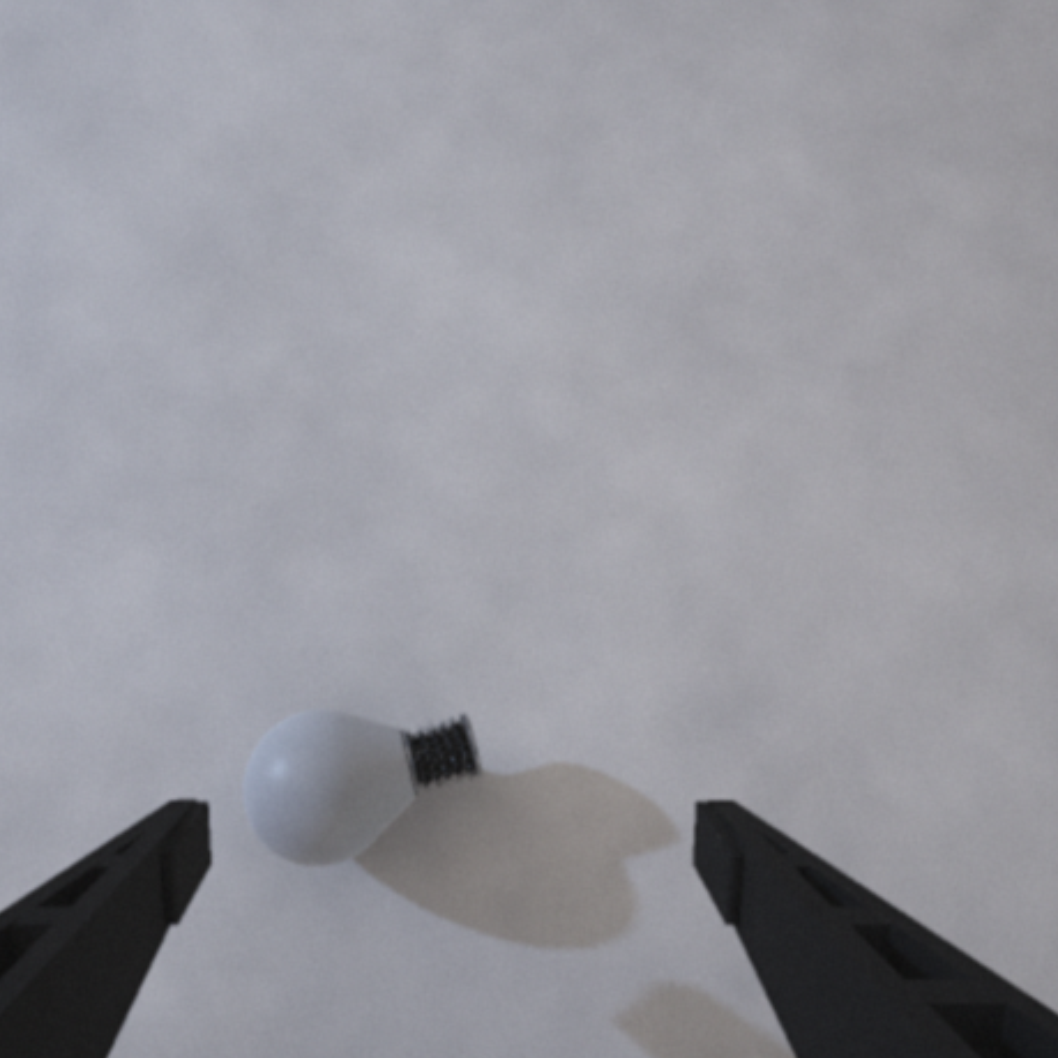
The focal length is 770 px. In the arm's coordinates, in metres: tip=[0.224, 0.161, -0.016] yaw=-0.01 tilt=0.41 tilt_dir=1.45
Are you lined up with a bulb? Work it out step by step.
Bulb: at (344, 780)
Spot straight below the gripper: (442, 811)
Offset right in the picture ≈ -0.019 m
Offset up in the picture ≈ 0.007 m
Picture right, in the arm's axes = (cos(yaw), sin(yaw)) = (cos(-0.01), sin(-0.01)) = (1.000, -0.010)
Picture up, in the arm's axes = (-sin(yaw), cos(yaw)) = (0.010, 1.000)
Move = offset right × picture right + offset up × picture up = -0.019 × (1.000, -0.010) + 0.007 × (0.010, 1.000) = (-0.019, 0.007) m
New position = tip + move = (0.224, 0.161) + (-0.019, 0.007) = (0.205, 0.168) m
Distance to move = √((-0.019)² + 0.007²) = 0.02025 m
Lined up (within 0.02 m)? 0.02025 ≥ 0.02, so no
